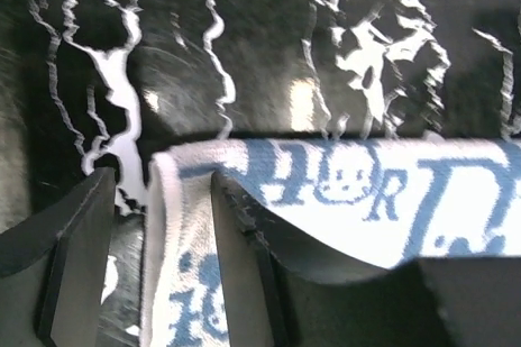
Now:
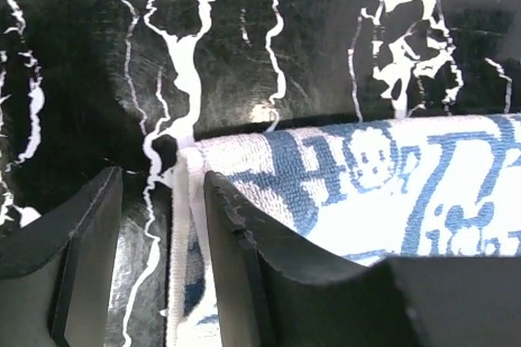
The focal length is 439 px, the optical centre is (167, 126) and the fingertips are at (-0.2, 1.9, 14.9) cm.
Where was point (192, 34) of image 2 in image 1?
[120, 47]
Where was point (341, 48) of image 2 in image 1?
[295, 41]
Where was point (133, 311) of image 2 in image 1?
[98, 331]
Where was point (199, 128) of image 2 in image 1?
[142, 143]
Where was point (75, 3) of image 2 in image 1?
out of view
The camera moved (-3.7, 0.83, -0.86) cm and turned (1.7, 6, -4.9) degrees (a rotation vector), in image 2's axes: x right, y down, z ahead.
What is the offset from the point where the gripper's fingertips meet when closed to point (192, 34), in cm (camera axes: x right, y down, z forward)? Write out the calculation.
Match in image 1: (120, 47)
Lens distortion: small
Corrected for the turn = (120, 47) rotated by (-1.7, -6, 4.9) degrees = (80, 53)
Disparity in x = 80 - 192 = -112 px
Pixels from centre = 80 - 167 = -87 px
Depth = (focal length * move right - pixels from centre * move ahead) / disparity = (439 * (-3.7) - (-87) * (-0.86)) / (-112) = (-1624.3 - 74.82) / (-112) = -1699.12 / (-112) = 15.2 cm
Right of the camera = (x - centre x) * depth / focal length = (192 - 167) * 15.2 / 439 = 0.9 cm
Down from the camera = (y - centre y) * depth / focal length = (34 - 126) * 15.2 / 439 = -3.2 cm
Offset = (right, down, depth) - fingertips = (0.9, -3.2, 15.2) - (-0.2, 1.9, 14.9) = (1.1, -5.1, 0.3) cm
Would closing now pinch that exact spot? no
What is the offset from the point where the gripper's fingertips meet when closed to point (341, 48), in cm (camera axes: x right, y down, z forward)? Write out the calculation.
Match in image 1: (295, 41)
Lens distortion: small
Corrected for the turn = (295, 41) rotated by (-1.7, -6, 4.9) degrees = (252, 65)
Disparity in x = 252 - 341 = -89 px
Pixels from centre = 252 - 167 = 85 px
Depth = (focal length * move right - pixels from centre * move ahead) / disparity = (439 * (-3.7) - 85 * (-0.86)) / (-89) = (-1624.3 - (-73.1)) / (-89) = -1551.2 / (-89) = 17.4 cm
Right of the camera = (x - centre x) * depth / focal length = (341 - 167) * 17.4 / 439 = 6.9 cm
Down from the camera = (y - centre y) * depth / focal length = (48 - 126) * 17.4 / 439 = -3.1 cm
Offset = (right, down, depth) - fingertips = (6.9, -3.1, 17.4) - (-0.2, 1.9, 14.9) = (7.1, -5.0, 2.5) cm
Would closing now pinch that exact spot? no
